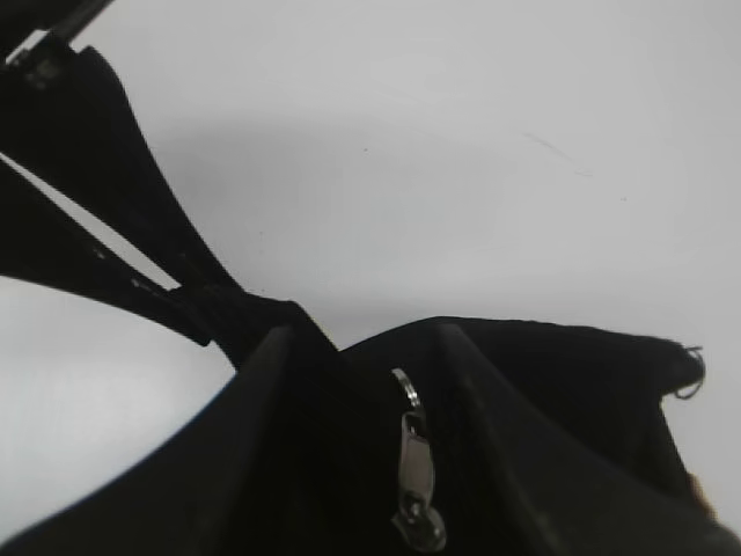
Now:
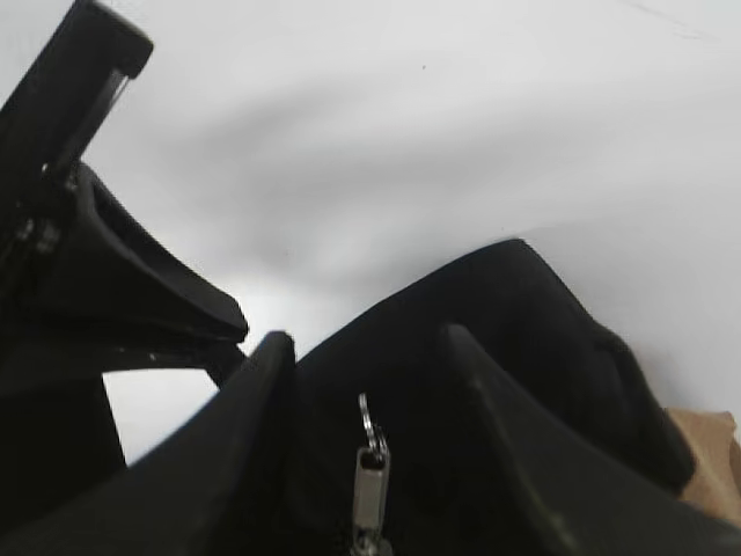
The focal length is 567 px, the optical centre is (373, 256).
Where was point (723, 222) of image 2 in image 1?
[619, 312]
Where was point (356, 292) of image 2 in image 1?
hidden
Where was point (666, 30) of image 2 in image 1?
[569, 145]
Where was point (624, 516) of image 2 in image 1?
on the gripper
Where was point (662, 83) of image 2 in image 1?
[567, 187]
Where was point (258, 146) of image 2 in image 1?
[188, 181]
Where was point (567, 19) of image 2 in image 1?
[492, 121]
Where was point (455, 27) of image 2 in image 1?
[396, 109]
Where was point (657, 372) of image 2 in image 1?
hidden
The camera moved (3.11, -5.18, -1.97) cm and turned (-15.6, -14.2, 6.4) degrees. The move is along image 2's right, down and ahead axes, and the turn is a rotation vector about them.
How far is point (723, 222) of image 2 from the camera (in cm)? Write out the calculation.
Same point in image 1: (619, 312)
Lens distortion: small
Corrected for the turn = (619, 312) rotated by (15.6, 14.2, -6.4) degrees = (814, 110)
Parallax in y = 110 - 222 = -112 px
Pixels from centre = 110 - 256 = -146 px
Depth = (focal length * move down - pixels from centre * move ahead) / parallax = (567 * (-5.18) - (-146) * (-1.97)) / (-112) = (-2937.06 - 287.62) / (-112) = -3224.68 / (-112) = 28.8 cm
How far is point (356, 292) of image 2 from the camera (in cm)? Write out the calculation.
Same point in image 1: hidden, so can't triangulate
Depth by eye ~ 30.3 cm
